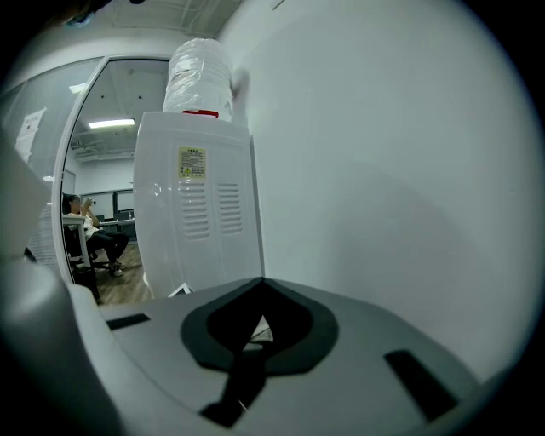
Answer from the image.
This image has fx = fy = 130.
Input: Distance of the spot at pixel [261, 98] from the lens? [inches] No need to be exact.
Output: approx. 11 in
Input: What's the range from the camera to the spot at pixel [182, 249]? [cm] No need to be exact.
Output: approx. 23 cm
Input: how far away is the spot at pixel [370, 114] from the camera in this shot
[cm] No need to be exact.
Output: approx. 11 cm
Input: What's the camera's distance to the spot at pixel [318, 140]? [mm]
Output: approx. 178 mm
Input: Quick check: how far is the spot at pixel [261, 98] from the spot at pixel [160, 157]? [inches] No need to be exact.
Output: approx. 11 in
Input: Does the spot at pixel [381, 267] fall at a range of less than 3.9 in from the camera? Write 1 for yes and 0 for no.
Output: 0
